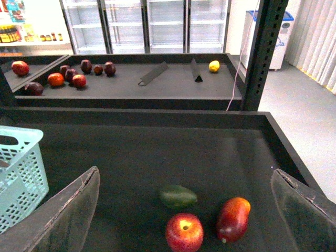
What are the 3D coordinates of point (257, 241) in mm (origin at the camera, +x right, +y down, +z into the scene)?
(196, 246, 452)

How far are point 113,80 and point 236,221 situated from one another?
110.2cm

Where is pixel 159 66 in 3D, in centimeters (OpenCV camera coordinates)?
(-6.0, -42.0, 142.4)

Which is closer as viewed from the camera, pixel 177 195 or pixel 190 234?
pixel 190 234

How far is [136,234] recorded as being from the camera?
47.6 cm

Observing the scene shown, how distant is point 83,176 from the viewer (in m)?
0.088

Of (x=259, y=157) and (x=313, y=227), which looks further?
(x=259, y=157)

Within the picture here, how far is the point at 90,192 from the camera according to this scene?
3.45 inches

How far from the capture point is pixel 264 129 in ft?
2.571

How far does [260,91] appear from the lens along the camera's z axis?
31.18 inches

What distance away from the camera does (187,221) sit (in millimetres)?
451

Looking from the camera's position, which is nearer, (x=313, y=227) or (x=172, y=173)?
(x=313, y=227)

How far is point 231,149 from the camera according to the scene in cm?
73.7

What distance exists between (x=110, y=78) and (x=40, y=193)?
0.915 meters

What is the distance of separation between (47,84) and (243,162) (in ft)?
3.920

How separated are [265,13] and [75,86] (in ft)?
3.354

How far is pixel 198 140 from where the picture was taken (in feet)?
2.554
